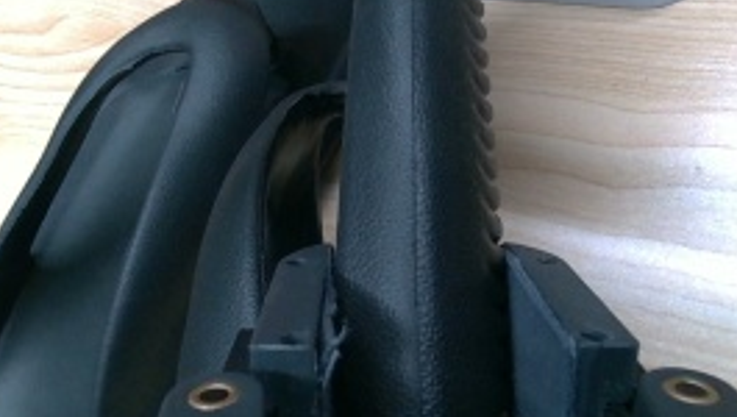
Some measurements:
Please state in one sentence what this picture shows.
The picture shows a close view of black, molded items that resemble footwear on a light wood-grain surface, with gripper fingers in the foreground.
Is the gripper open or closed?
Partly open, around an item.
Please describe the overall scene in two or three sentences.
Dark, molded items with curved, smooth and grained surfaces fill the left and centre of the view, and one of them has a scalloped edge along its right side. Two black gripper fingers extend from the bottom on either side of the central item. The surface beneath has a pale wood-grain pattern.
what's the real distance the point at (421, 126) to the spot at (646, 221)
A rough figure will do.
11 cm
